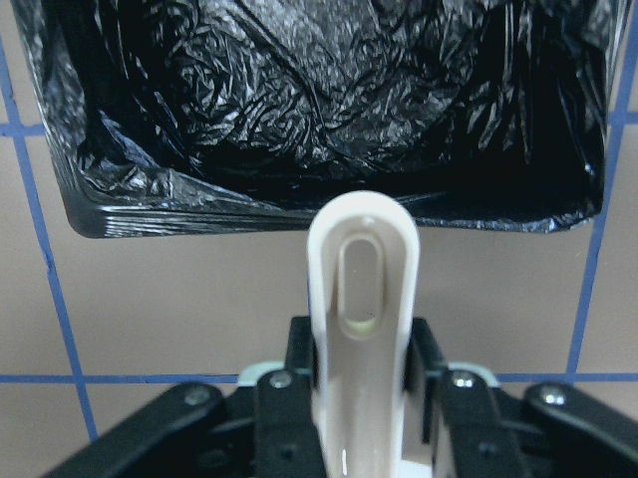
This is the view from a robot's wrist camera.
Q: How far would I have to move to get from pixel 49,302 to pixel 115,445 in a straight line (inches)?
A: 15.7 in
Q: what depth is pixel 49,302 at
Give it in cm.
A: 42.1 cm
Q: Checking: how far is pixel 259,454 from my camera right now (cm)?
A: 8.2 cm
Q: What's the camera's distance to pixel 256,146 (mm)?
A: 339 mm
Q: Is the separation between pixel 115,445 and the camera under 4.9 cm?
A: no
